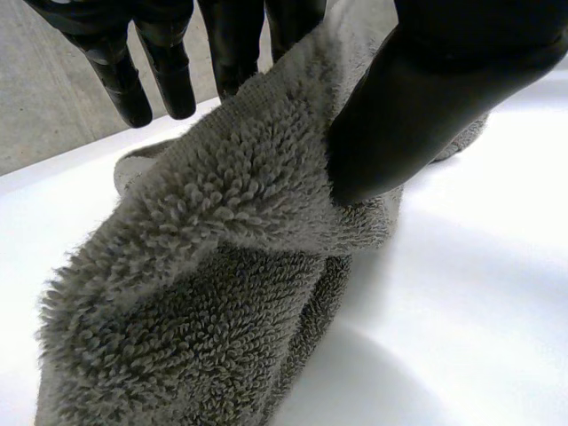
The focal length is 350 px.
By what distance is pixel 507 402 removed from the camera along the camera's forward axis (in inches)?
6.05

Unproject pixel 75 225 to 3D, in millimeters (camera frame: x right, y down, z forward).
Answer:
(-225, 11, 373)

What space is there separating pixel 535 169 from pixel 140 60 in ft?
2.24

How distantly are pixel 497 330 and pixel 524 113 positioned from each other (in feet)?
1.05

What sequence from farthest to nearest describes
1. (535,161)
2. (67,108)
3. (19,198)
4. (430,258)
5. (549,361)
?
(67,108)
(19,198)
(535,161)
(430,258)
(549,361)

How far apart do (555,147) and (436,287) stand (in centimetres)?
22.2

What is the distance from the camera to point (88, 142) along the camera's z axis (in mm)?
653

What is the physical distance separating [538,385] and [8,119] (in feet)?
2.44

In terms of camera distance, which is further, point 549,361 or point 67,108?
point 67,108

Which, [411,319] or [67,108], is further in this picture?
[67,108]

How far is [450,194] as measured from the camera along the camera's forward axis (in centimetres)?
28.1

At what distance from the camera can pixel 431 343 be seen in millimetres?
182

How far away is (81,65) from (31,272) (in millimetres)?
466

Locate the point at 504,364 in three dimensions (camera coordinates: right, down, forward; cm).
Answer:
(10.6, 7.2, 16.7)

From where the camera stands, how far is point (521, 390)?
0.515ft

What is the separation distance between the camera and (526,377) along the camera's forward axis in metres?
0.16

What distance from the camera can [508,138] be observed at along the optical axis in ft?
1.14

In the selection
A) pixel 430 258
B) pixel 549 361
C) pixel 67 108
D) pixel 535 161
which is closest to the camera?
pixel 549 361

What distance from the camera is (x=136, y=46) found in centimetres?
66.7

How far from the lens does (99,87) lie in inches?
25.42

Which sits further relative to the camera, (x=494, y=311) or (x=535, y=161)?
(x=535, y=161)

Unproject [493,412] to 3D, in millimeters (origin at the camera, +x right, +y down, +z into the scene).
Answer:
(91, 86, 151)
